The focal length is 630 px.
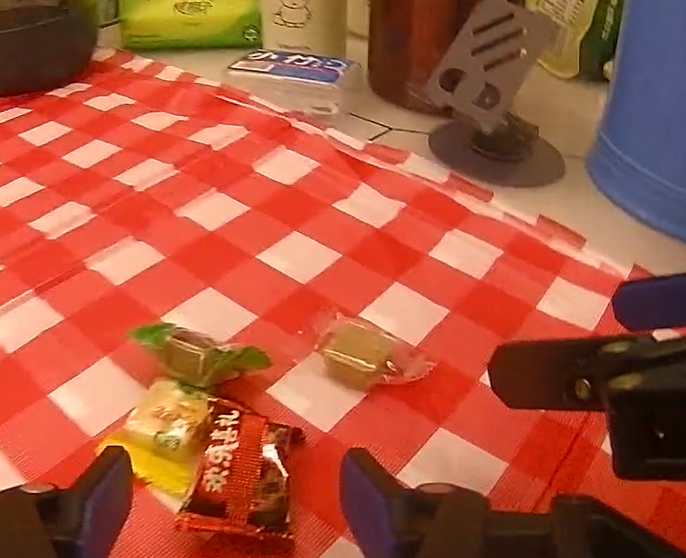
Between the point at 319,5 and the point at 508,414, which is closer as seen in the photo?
the point at 508,414

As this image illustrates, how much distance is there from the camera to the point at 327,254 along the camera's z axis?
28.4cm

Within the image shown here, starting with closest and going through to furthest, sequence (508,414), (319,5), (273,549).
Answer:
(273,549) < (508,414) < (319,5)

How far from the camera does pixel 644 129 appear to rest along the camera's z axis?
1.060ft

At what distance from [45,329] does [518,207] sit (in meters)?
0.247

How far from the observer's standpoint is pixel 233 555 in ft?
0.548

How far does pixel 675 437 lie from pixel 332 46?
16.74 inches

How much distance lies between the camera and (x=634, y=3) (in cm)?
30.5

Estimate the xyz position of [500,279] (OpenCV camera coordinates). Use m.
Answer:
(0.071, 0.000, 0.278)

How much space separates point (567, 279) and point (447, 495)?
0.672 feet

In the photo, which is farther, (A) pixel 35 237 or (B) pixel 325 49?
(B) pixel 325 49

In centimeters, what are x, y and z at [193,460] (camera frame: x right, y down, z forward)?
(-4.6, 5.6, 18.6)

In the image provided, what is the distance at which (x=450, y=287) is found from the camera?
27.2 cm

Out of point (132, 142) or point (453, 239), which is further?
point (132, 142)

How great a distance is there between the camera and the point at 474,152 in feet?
1.247

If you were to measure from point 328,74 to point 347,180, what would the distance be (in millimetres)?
102

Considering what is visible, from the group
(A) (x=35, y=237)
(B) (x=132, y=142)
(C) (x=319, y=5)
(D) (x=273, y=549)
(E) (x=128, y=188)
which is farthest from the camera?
(C) (x=319, y=5)

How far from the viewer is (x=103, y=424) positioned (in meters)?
0.199

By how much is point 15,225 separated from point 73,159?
7.3 cm

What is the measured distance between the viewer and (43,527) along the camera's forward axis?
3.16 inches

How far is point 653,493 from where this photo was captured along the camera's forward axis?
191 millimetres

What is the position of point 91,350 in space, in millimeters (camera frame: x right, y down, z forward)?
(-95, 27, 225)

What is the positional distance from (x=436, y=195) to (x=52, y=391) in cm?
21.2
